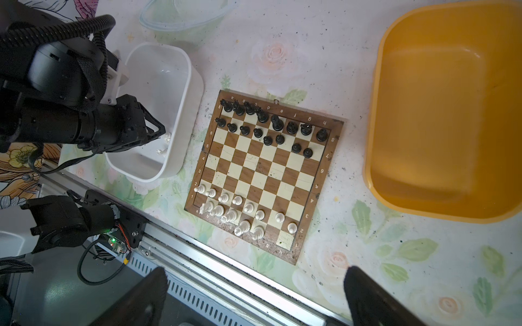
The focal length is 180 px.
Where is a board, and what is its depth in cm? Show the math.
Position in the image: (268, 169)
Opposite edges: (200, 151), (320, 192)
Size in pixels = √((320 − 200)² + (192 − 151)²) = 127 px
Actual size ≈ 23.9 cm
Depth = focal length × actual size / size in pixels = 180 × 23.9 / 127 = 33.9 cm
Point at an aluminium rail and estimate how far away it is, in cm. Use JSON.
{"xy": [222, 263], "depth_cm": 36.9}
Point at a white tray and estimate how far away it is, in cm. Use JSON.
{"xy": [192, 79], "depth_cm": 33.2}
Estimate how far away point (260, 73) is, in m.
0.358
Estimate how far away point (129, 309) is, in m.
0.066
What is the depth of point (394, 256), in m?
0.284
